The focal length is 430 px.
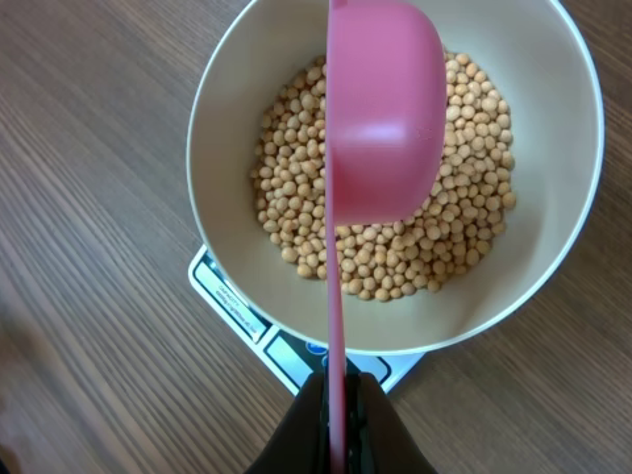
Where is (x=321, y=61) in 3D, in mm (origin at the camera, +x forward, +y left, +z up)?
(222, -3, 92)

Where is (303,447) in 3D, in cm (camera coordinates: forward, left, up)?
(6.2, 0.2, -3.0)

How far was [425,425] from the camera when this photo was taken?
10.06 inches

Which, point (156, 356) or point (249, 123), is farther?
point (156, 356)

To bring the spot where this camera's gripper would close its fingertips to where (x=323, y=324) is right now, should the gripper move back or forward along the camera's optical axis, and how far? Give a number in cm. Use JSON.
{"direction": "forward", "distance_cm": 9.4}

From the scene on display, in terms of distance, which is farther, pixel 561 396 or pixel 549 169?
pixel 561 396

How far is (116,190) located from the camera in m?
0.343

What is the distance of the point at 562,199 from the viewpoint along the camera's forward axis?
0.158 metres

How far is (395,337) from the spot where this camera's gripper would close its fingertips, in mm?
84

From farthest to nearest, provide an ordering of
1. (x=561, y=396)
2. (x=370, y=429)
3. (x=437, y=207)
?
(x=561, y=396), (x=437, y=207), (x=370, y=429)

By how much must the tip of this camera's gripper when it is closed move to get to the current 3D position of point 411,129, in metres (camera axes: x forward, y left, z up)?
(0.029, -0.022, 0.066)

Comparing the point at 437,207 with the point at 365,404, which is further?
the point at 437,207

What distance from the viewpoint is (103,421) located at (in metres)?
0.341

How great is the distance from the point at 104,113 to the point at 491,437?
36.2 centimetres

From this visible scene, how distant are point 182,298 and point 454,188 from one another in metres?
0.211

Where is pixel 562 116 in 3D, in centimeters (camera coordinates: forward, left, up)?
(16.1, -9.7, 4.8)

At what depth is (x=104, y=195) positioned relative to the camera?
1.137 feet

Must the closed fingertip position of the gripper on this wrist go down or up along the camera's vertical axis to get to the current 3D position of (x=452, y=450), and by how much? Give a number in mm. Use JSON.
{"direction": "down", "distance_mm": 94}

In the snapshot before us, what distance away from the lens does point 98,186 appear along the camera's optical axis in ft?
1.145

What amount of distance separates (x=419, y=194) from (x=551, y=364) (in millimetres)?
161

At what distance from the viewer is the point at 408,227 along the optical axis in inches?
8.32

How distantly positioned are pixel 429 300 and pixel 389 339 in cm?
4.0

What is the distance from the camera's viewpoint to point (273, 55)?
0.691 ft

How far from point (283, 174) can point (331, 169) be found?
98 millimetres

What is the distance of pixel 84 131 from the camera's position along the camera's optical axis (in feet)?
1.166

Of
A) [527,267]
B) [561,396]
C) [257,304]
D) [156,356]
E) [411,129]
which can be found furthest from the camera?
[156,356]

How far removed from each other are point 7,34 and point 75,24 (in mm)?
78
